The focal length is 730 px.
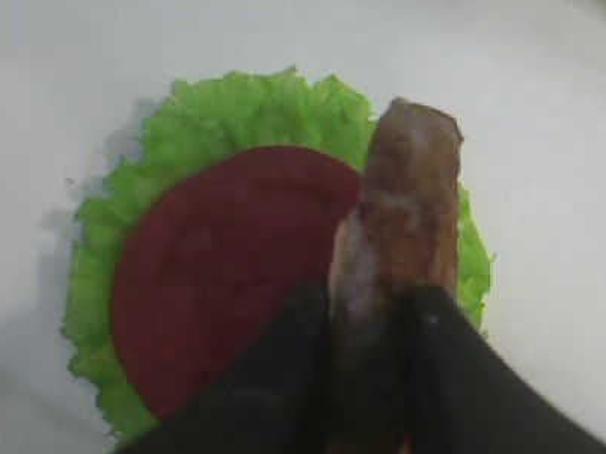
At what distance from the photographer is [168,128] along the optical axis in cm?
20.8

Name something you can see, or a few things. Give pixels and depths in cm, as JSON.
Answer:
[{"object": "long brown grilled strip", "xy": [386, 302], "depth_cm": 11.4}, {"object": "hamburger", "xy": [225, 290], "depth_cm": 19.9}]

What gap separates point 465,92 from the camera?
0.772 ft

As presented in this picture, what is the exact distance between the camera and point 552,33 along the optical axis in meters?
0.24

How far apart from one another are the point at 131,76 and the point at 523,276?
137mm

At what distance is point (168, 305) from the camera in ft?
0.65

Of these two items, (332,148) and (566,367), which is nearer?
(332,148)

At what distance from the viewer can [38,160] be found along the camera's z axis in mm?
220

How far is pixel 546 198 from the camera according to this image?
236 millimetres

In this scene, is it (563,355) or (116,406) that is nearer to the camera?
(116,406)

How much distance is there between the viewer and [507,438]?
72 millimetres

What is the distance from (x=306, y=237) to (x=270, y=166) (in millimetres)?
22

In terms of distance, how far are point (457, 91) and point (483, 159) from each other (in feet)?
0.08

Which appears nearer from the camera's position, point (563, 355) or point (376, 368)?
point (376, 368)

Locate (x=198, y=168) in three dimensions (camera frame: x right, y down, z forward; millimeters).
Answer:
(-29, -16, 206)

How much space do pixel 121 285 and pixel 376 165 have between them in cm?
9.7

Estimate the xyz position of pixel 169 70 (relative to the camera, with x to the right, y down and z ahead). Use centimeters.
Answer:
(-4.0, -4.7, 22.6)

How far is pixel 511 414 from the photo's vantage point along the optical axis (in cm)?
7.8
